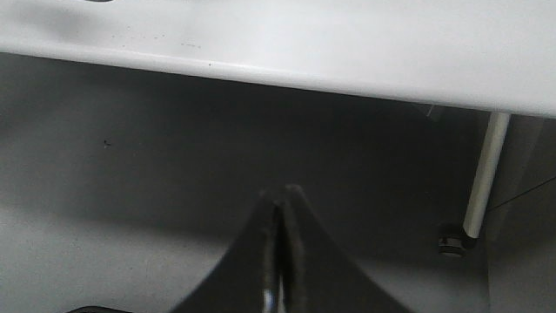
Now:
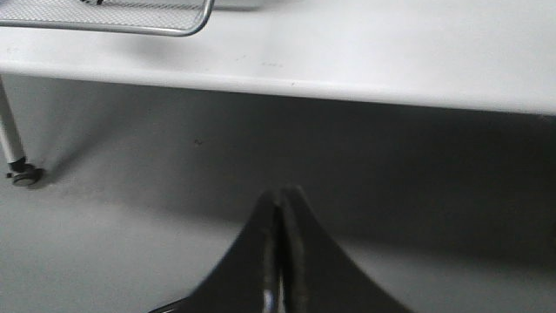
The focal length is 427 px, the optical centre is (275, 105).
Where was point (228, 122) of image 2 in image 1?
[142, 123]
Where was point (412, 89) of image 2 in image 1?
[322, 75]
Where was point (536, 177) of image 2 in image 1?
[429, 183]
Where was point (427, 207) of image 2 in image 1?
[334, 209]
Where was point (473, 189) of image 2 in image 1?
[375, 193]
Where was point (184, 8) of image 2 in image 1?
out of view
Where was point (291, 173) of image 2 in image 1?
[206, 176]
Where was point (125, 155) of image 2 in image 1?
[23, 155]
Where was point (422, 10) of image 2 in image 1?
[334, 6]
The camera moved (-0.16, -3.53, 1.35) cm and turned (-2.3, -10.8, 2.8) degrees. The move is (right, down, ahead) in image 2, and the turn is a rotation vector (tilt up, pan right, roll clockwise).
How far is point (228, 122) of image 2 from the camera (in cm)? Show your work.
Match in image 1: (142, 123)
Lens distortion: small
With the camera's turn undone = (142, 123) rotated by (2.3, 10.8, -2.8) degrees = (227, 110)
Parallax in y = 110 - 122 = -12 px
Pixels from centre = 110 - 105 = 5 px
Depth = (focal length · move down - pixels from centre · move ahead) / parallax = (427 · (-3.53) - 5 · 1.35) / (-12) = (-1507.31 - 6.75) / (-12) = -1514.06 / (-12) = 126.2 cm
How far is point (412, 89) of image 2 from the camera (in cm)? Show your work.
Match in image 1: (322, 75)
Lens distortion: small
With the camera's turn undone = (322, 75) rotated by (2.3, 10.8, -2.8) degrees = (404, 52)
Parallax in y = 52 - 89 = -37 px
Pixels from centre = 52 - 105 = -53 px
Depth = (focal length · move down - pixels from centre · move ahead) / parallax = (427 · (-3.53) - (-53) · 1.35) / (-37) = (-1507.31 - (-71.55)) / (-37) = -1435.76 / (-37) = 38.8 cm
